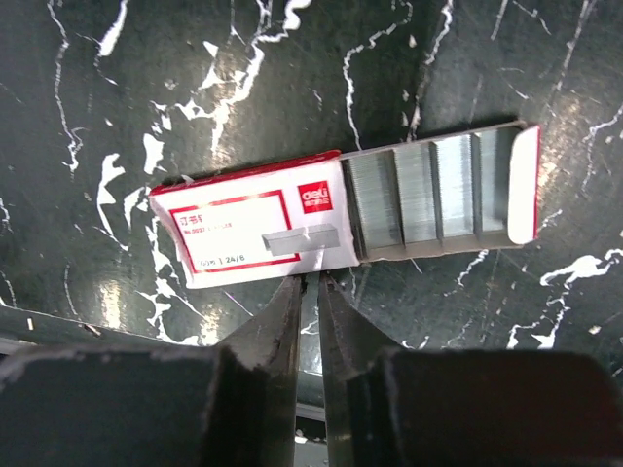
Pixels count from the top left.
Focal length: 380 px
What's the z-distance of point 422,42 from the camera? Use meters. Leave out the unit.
0.112
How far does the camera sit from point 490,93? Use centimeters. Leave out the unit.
11.6
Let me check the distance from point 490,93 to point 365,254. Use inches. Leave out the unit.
2.6
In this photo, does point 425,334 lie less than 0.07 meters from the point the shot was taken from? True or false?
false
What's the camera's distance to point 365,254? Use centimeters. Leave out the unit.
14.1
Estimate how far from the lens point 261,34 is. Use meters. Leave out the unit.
0.116
